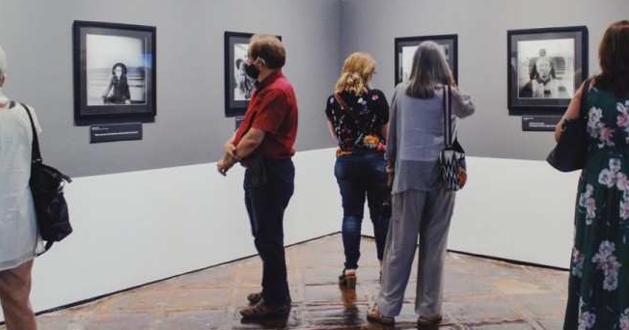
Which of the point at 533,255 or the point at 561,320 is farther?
the point at 533,255

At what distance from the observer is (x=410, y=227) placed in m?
5.14

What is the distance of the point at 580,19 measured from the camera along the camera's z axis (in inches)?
274

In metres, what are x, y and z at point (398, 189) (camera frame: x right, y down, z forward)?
(0.56, 0.16, 5.08)

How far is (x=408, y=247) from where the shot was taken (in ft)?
17.0

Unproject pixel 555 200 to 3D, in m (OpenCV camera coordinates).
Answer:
(2.29, 0.33, 7.20)

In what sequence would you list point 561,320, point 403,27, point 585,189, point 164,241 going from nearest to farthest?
point 585,189, point 561,320, point 164,241, point 403,27

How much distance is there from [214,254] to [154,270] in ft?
2.45

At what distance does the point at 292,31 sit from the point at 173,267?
289 cm

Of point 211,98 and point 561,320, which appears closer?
point 561,320

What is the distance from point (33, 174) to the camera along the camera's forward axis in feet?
13.3

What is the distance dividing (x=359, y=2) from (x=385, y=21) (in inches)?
18.2

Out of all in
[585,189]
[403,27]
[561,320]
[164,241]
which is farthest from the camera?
[403,27]

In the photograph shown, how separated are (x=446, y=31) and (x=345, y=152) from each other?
2583 mm

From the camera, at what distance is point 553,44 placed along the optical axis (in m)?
7.09

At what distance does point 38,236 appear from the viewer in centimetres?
407

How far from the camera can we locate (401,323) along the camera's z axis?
5509mm

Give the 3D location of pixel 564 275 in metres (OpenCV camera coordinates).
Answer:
(2.29, 1.01, 6.93)

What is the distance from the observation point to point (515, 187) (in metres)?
7.52

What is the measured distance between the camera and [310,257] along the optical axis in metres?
7.79

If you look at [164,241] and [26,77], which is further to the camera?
[164,241]

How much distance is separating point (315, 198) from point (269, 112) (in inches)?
139

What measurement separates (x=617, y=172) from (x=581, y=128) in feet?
1.01
